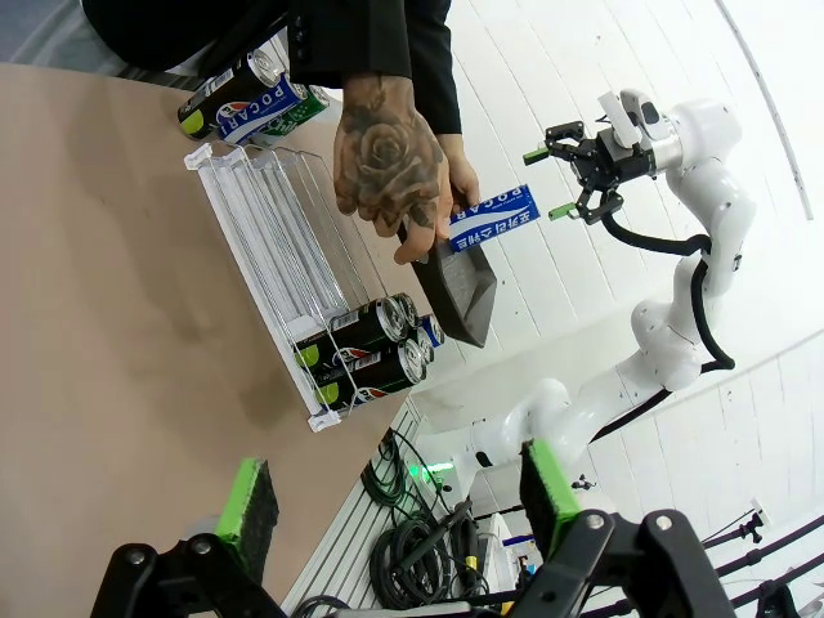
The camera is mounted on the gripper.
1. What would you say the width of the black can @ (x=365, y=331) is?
approximately 5.4 centimetres
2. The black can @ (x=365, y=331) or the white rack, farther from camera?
the white rack
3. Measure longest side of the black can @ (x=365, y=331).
approximately 14.5 centimetres
